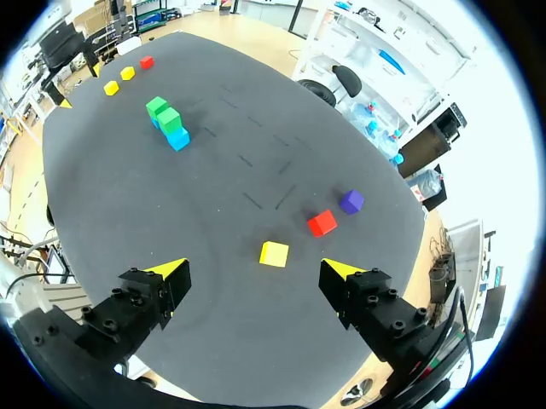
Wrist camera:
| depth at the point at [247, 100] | 355 mm |
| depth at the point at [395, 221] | 334 mm |
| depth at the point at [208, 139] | 304 mm |
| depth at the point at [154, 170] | 265 mm |
